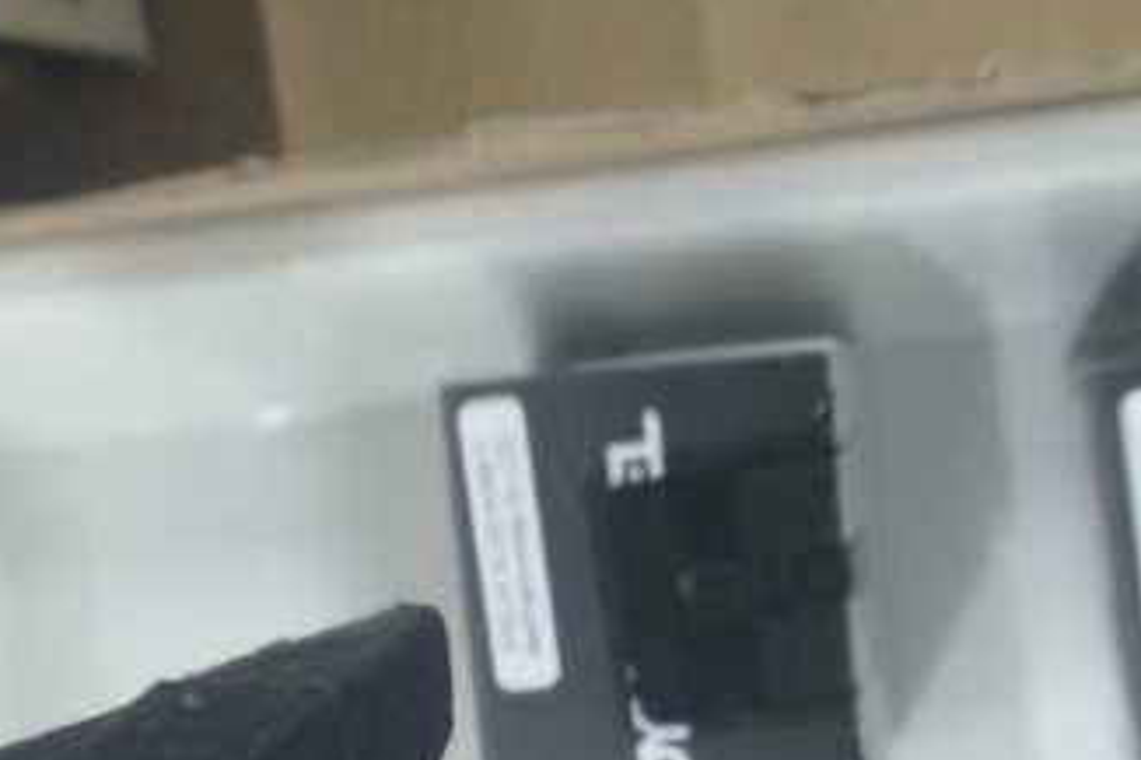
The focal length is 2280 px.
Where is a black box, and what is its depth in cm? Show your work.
Location: (656, 530)
Edge pixels: (474, 617), (857, 578)
Span in pixels = √((857 - 474)² + (617 - 578)²) = 385 px
Real span ≈ 4.6 cm
Depth = focal length × real span / span in pixels = 2280 × 4.6 / 385 = 27.2 cm
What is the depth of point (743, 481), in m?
0.27
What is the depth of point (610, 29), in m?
0.32
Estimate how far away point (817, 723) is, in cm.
27.0
